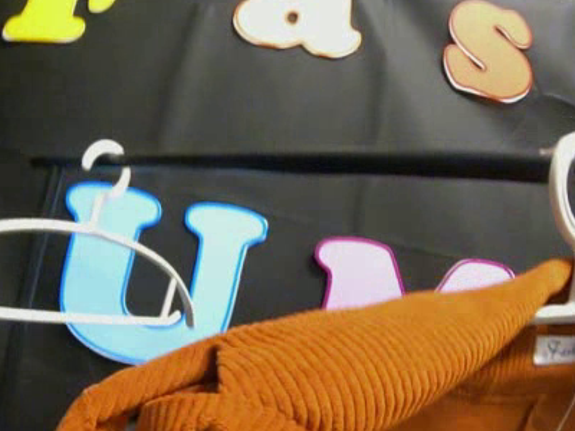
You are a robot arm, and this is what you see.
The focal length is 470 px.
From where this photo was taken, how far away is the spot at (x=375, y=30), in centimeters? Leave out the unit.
82.7

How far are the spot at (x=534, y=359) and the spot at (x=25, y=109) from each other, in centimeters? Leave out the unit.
83.7

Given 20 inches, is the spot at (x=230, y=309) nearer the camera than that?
no

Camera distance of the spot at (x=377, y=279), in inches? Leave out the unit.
28.7

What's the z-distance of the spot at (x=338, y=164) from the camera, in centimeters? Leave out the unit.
27.6

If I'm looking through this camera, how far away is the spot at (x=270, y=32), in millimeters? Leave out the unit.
797

